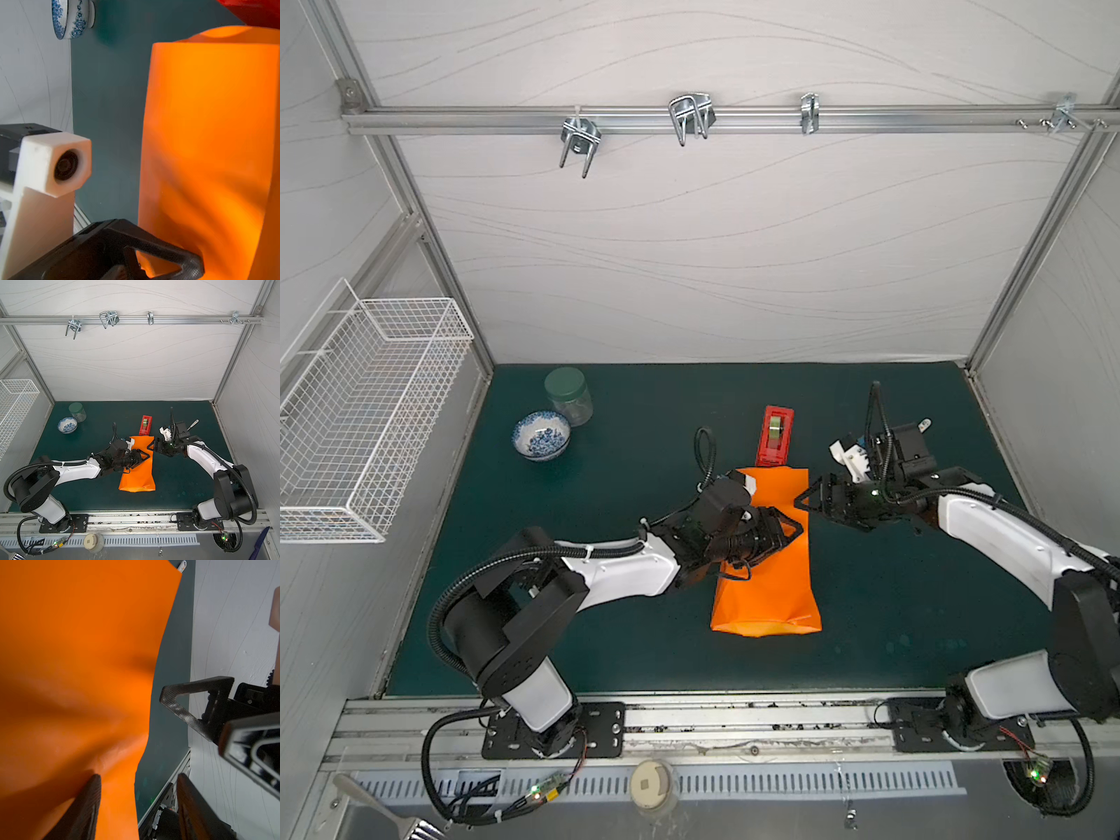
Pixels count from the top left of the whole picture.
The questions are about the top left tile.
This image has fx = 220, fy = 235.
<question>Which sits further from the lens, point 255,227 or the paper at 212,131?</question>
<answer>paper at 212,131</answer>
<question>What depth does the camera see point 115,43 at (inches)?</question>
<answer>17.7</answer>
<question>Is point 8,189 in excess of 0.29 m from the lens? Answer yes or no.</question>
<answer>no</answer>
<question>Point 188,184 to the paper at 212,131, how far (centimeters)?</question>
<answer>4.2</answer>
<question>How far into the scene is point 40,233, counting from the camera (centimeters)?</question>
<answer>16.5</answer>
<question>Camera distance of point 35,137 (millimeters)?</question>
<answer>155</answer>
